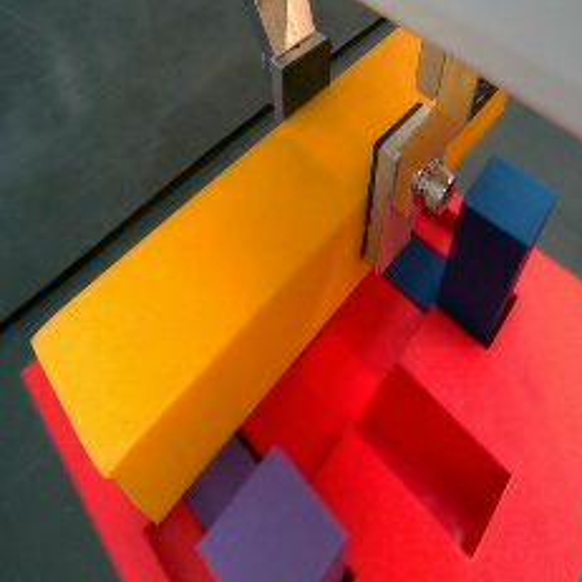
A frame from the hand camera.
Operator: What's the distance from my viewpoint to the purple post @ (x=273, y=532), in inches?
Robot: 4.2 inches.
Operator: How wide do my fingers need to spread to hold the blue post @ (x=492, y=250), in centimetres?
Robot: 3.0 centimetres.
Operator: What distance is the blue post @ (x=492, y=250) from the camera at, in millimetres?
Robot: 166 millimetres.
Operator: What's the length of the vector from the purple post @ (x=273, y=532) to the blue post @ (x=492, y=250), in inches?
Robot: 4.8 inches.
